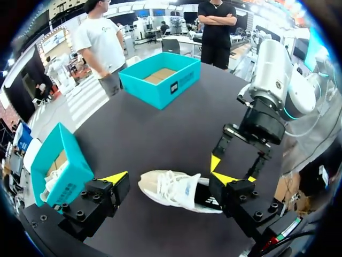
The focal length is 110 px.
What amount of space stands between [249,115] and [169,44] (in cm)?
204.0

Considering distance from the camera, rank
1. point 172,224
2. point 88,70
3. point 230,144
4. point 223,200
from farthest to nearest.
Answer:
point 88,70, point 230,144, point 172,224, point 223,200

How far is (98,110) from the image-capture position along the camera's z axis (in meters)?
0.556

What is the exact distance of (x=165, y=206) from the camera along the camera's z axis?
299 millimetres

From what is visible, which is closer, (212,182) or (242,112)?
(212,182)

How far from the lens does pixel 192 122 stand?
1.541ft

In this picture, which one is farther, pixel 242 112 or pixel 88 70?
pixel 88 70

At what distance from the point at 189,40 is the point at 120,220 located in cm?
239.7

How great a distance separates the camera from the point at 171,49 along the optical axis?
1.635 m

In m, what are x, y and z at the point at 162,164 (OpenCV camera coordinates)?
(-0.028, 0.116, 0.378)

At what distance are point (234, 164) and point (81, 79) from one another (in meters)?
4.705

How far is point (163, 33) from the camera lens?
379.0cm

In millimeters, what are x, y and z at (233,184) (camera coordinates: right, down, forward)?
(48, 41, 70)

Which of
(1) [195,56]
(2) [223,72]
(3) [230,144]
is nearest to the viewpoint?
(3) [230,144]

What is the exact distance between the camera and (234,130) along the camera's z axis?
20.4 centimetres

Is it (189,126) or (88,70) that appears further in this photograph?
(88,70)

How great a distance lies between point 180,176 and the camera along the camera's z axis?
265mm

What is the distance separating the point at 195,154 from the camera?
39.2 centimetres

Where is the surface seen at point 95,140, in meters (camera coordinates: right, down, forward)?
(-0.346, 0.045, 0.444)

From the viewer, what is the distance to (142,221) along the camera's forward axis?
269 millimetres

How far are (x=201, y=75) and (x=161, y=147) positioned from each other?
1.892 ft

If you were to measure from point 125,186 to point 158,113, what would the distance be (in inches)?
17.14

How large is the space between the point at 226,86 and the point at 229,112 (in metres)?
0.239
